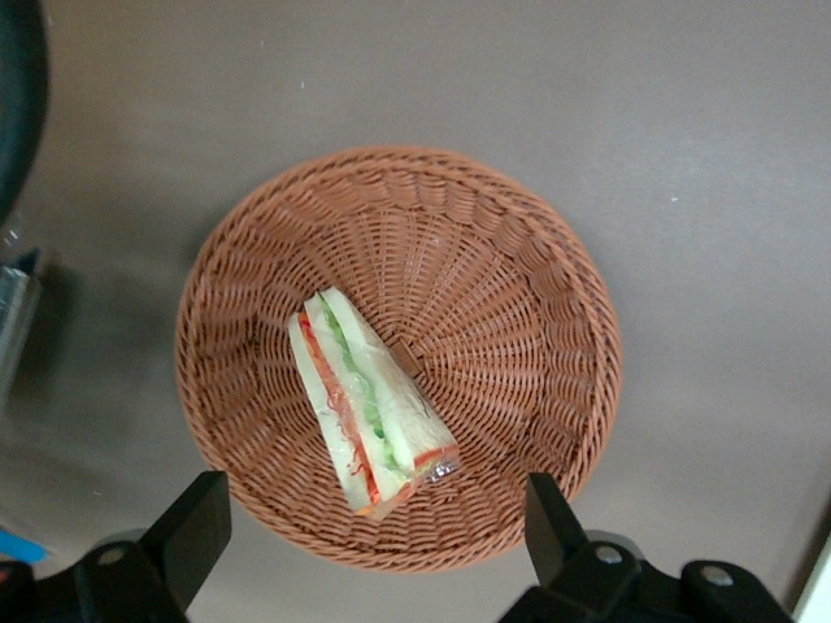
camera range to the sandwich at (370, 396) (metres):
0.30
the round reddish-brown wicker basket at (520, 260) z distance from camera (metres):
0.34
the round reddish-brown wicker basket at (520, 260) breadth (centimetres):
29
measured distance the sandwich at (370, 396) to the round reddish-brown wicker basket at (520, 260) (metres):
0.14
